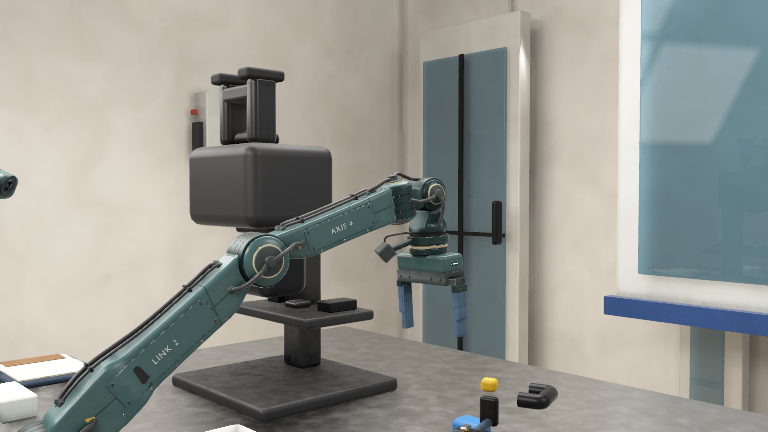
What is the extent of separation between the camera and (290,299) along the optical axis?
218.5 centimetres

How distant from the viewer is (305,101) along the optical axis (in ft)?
15.089

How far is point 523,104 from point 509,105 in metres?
0.080

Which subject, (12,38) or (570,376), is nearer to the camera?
(570,376)

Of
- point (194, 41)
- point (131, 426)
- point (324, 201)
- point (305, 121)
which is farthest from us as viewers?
point (305, 121)

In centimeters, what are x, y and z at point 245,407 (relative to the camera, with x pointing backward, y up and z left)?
(-182.1, -47.6, 34.4)

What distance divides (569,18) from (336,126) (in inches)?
62.51

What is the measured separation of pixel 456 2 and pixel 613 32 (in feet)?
3.916

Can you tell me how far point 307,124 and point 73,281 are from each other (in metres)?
1.693

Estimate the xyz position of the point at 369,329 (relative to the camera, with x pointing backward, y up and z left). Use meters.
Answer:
(-5.009, -0.776, 0.099)

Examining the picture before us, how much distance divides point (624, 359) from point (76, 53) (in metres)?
3.251

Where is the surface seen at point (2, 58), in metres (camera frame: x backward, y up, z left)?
(-3.417, 0.734, 1.779)

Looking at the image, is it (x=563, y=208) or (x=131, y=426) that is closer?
(x=131, y=426)

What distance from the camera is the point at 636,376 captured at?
3.898 metres

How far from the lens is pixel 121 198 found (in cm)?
381.7

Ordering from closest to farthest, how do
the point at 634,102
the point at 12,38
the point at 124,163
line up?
the point at 634,102 → the point at 12,38 → the point at 124,163

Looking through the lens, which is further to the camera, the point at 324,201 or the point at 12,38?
the point at 12,38

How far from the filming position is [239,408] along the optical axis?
184.0cm

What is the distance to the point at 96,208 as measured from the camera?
3730mm

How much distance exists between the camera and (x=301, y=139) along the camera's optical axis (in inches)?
180.52

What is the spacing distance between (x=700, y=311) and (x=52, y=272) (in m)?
2.961

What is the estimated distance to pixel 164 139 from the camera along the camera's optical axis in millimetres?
3970

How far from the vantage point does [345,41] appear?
189.20 inches
